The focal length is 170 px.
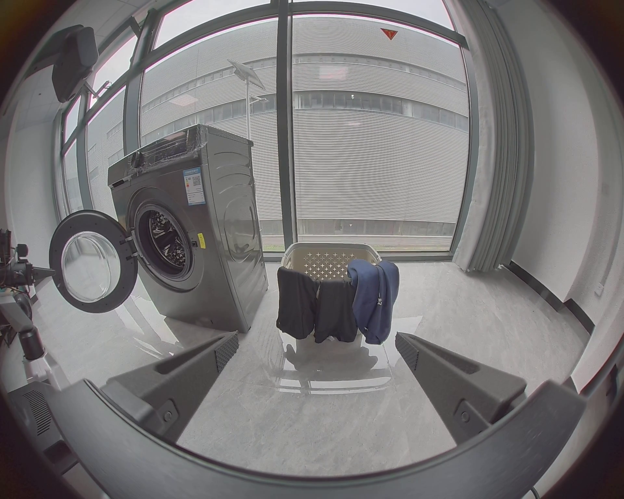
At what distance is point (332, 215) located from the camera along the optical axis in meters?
1.252

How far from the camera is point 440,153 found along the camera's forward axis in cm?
98.8

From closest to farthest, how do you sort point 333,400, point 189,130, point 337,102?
point 189,130
point 333,400
point 337,102

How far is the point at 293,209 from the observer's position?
1175 mm

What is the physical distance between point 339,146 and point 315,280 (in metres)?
0.947

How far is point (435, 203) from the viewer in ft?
3.823

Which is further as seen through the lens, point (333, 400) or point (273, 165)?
point (273, 165)

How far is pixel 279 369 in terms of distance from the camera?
560mm

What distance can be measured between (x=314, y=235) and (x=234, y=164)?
0.847 metres

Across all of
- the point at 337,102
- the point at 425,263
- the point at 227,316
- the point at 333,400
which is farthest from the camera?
the point at 425,263

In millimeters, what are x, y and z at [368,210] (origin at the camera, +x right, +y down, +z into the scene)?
(425, -293, 1221)

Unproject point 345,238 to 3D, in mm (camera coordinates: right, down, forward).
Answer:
(266, -86, 1324)

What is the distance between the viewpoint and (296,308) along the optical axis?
558 millimetres

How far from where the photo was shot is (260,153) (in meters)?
1.033

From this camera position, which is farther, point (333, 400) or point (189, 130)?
point (333, 400)

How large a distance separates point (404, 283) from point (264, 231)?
3.585ft

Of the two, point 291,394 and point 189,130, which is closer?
point 189,130

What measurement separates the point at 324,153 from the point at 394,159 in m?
0.503

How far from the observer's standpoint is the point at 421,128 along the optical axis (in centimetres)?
92.6

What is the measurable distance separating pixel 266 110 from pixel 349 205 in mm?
885

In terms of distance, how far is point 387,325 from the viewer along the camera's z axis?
548 mm

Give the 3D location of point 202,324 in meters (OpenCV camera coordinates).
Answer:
(-0.537, 0.368, 0.696)

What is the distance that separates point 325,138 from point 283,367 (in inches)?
51.35
